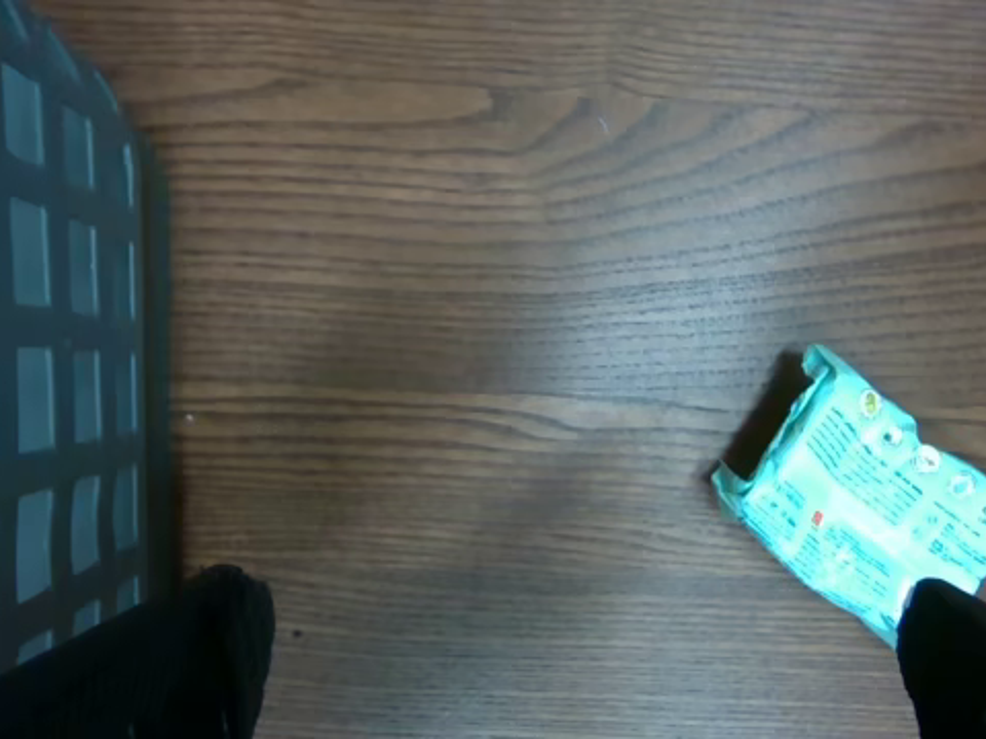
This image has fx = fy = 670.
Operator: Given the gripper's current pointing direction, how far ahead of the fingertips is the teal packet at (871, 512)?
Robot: Around 5.2 inches.
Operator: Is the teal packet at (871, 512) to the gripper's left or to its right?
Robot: Right.
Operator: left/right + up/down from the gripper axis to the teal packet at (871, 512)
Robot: Right by 4.4 inches, then down by 3.4 inches.
